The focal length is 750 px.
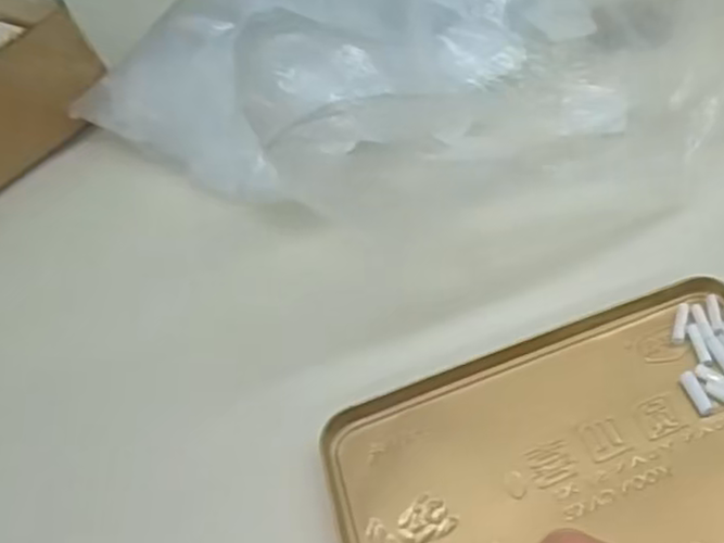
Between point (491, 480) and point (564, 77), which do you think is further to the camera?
point (564, 77)

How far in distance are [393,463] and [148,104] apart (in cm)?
37.2

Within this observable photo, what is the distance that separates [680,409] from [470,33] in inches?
13.87

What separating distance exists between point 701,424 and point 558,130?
0.867ft

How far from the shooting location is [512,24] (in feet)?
1.980

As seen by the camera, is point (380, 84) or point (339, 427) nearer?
point (339, 427)

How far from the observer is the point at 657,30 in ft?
1.679

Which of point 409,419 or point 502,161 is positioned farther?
point 502,161

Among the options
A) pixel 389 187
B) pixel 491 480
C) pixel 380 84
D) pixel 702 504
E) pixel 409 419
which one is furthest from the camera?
pixel 389 187

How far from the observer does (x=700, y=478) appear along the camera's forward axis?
346 millimetres

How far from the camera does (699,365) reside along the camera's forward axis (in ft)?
1.256

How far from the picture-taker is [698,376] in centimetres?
37.6

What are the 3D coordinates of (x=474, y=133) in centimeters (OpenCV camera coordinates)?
(8.7, -10.4, 56.1)

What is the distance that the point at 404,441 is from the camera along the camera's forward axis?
0.411 metres

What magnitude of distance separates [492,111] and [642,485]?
12.44 inches

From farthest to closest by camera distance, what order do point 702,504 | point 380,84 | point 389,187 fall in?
point 389,187 → point 380,84 → point 702,504

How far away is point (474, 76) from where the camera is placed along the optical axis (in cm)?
57.4

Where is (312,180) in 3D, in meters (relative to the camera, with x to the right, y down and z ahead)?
(-0.028, -0.061, 0.533)

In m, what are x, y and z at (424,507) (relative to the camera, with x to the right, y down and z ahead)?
(0.034, 0.119, 0.380)

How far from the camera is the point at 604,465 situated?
36.6cm

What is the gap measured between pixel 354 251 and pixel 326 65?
129mm

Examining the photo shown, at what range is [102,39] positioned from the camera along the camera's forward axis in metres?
0.768

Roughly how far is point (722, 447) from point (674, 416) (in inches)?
1.19
